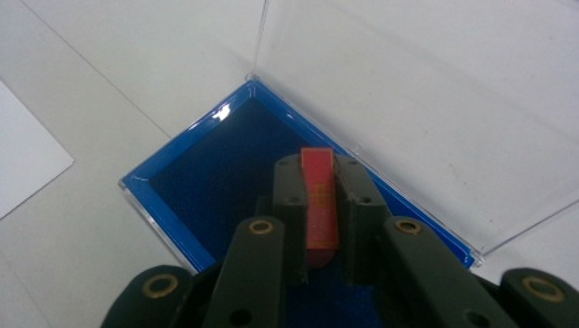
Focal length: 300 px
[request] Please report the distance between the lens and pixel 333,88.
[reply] about 174 millimetres
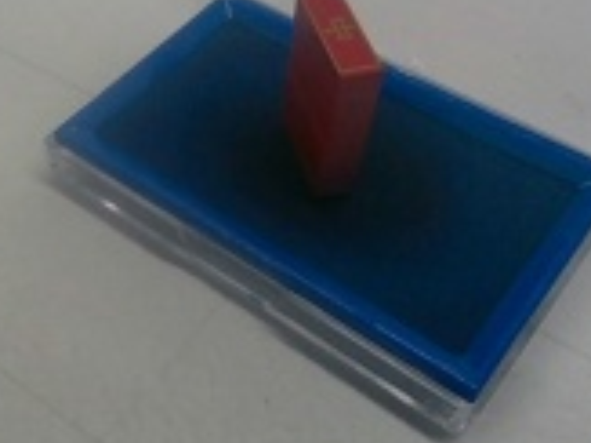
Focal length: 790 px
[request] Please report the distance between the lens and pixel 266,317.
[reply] about 208 millimetres
